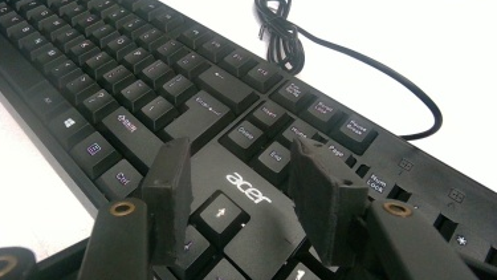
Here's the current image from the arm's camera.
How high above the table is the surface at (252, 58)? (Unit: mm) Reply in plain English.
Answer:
It's 23 mm up.
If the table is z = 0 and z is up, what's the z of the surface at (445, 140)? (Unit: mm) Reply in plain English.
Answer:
It's 0 mm up.
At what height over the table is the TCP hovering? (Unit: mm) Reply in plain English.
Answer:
The drop is 40 mm.
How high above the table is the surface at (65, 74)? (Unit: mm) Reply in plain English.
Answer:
It's 21 mm up.
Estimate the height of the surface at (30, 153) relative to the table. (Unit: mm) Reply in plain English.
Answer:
Its height is 0 mm.
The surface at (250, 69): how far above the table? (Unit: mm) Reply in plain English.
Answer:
It's 21 mm up.
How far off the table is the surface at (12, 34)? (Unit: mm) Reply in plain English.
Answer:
It's 20 mm up.
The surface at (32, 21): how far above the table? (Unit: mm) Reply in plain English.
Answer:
It's 19 mm up.
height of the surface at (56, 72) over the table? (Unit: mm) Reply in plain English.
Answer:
It's 21 mm up.
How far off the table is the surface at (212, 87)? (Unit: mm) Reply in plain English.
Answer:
Its height is 23 mm.
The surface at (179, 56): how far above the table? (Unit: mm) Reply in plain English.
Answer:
It's 20 mm up.
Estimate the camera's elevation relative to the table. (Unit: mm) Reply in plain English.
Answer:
It's 134 mm up.
